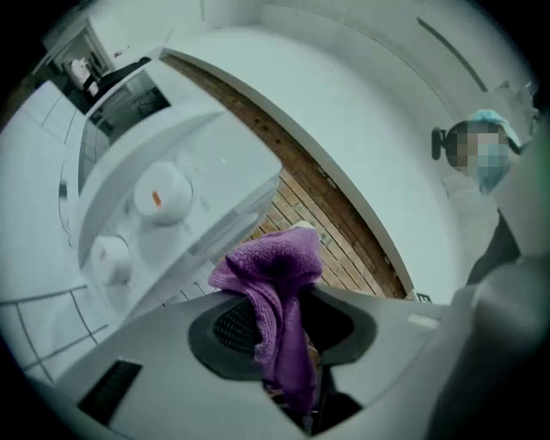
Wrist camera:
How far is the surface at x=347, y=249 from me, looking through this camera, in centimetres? Roughly 63.1 centimetres
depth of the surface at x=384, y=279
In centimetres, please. Roughly 64.9 centimetres
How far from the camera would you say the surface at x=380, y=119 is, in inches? Roughly 27.0 inches
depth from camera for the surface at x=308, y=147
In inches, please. Roughly 23.5 inches
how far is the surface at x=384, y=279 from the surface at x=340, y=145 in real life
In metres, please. Roughly 0.846 metres
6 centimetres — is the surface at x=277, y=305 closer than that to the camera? No
